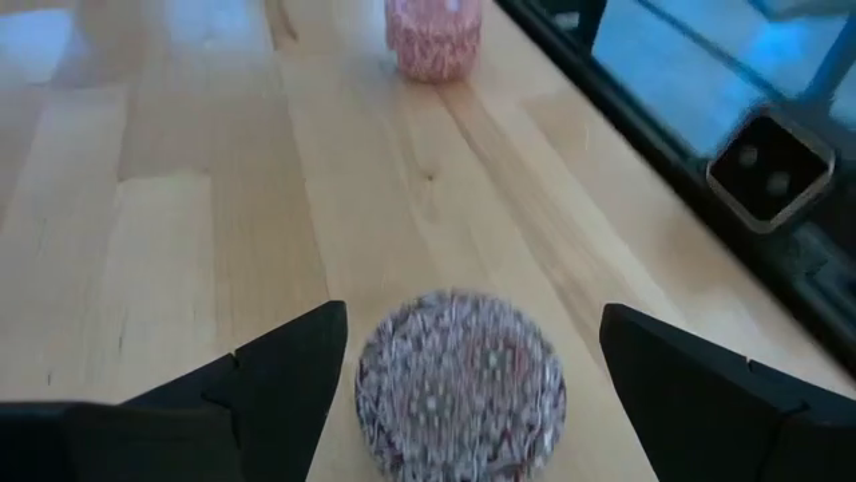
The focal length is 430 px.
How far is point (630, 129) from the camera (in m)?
0.268
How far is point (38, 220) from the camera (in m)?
0.212
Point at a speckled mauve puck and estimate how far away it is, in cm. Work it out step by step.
Position in the image: (462, 383)
Edges: (356, 386), (563, 386)
Size in the image = 563 - 356 = 207 px
True size ≈ 6.1 cm
Distance from the camera = focal length · true size / size in the image = 430 · 6.1 / 207 = 12.7 cm
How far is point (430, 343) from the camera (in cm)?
13.4
